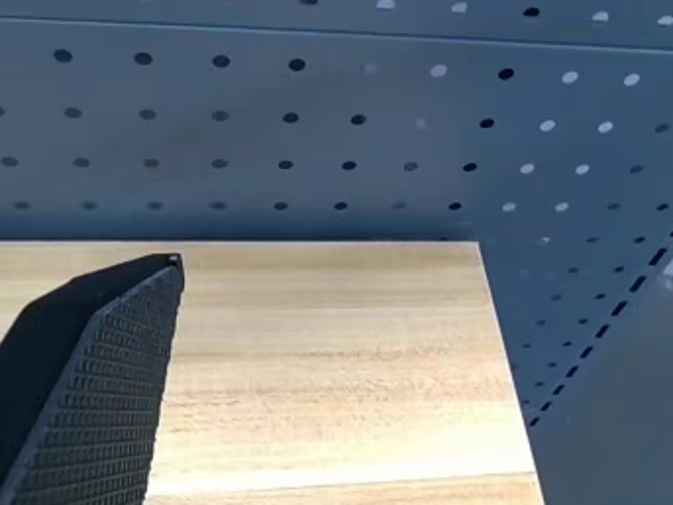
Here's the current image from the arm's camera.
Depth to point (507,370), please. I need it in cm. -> 29.8cm
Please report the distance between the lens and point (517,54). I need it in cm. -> 26.6cm
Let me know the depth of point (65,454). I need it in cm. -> 6.9cm
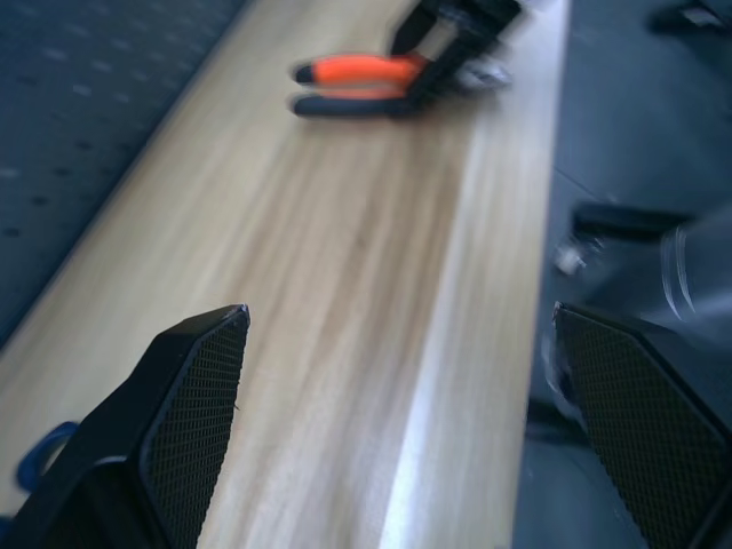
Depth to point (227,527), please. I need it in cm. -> 20.9cm
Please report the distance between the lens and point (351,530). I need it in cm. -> 20.3cm
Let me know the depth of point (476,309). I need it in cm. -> 25.2cm
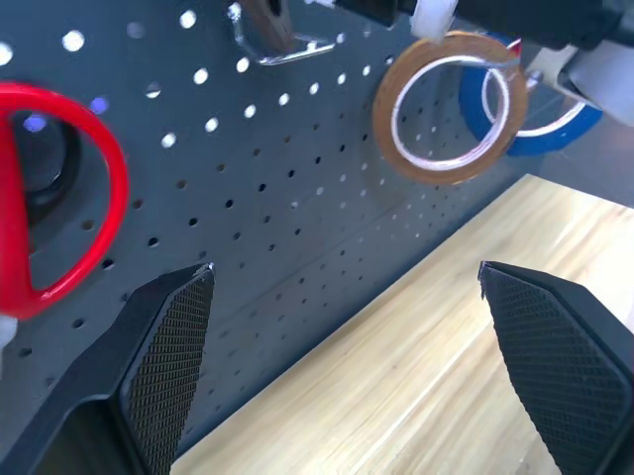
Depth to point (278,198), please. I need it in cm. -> 25.6cm
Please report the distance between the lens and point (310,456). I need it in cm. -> 29.4cm
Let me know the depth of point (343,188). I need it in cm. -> 30.2cm
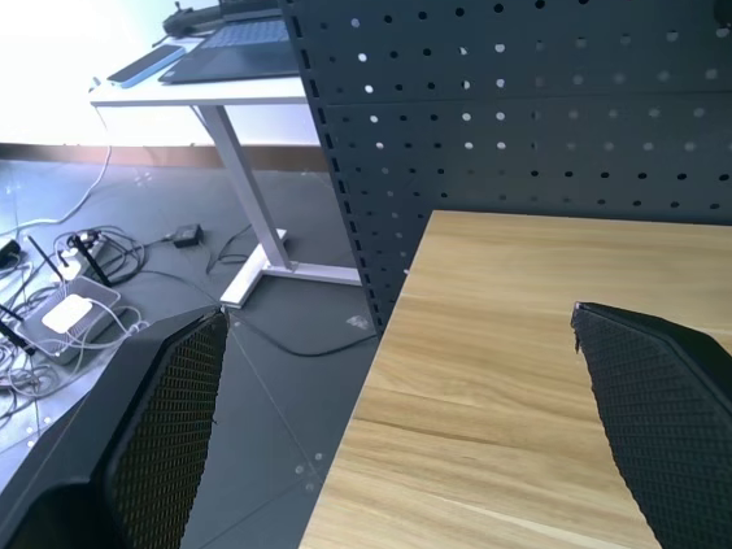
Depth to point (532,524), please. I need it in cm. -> 27.1cm
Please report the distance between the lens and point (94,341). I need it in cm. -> 154.6cm
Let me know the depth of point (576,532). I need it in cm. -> 26.4cm
